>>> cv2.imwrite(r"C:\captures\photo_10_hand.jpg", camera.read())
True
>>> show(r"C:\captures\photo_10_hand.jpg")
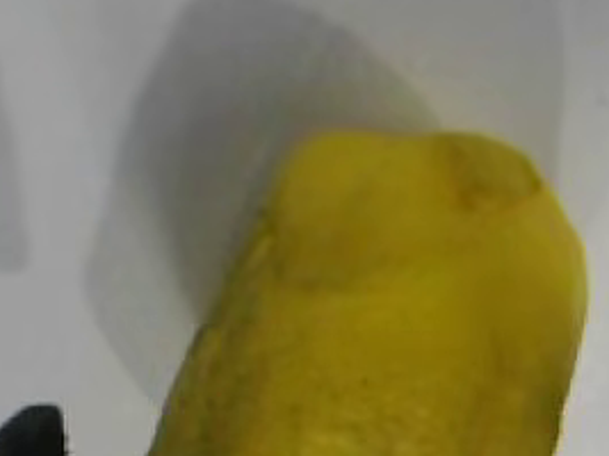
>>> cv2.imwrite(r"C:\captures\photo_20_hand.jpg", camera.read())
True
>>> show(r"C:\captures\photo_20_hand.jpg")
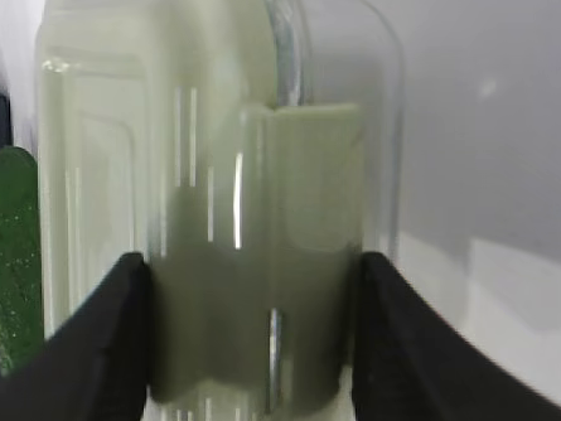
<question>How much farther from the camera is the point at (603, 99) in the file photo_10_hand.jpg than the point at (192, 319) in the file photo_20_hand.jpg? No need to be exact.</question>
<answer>47 millimeters</answer>
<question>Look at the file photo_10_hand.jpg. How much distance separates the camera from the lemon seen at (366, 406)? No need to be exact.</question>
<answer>115 millimeters</answer>
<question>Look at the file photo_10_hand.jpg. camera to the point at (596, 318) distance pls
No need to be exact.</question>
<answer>161 millimeters</answer>
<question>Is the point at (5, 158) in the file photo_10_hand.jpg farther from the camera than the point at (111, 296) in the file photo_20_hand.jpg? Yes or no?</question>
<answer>yes</answer>
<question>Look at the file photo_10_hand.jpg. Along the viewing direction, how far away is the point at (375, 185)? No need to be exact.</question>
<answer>123 millimeters</answer>
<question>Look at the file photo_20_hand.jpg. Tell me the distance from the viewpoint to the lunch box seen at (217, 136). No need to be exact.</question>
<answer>94 millimeters</answer>
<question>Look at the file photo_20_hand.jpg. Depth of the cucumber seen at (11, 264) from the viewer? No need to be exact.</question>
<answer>333 millimeters</answer>
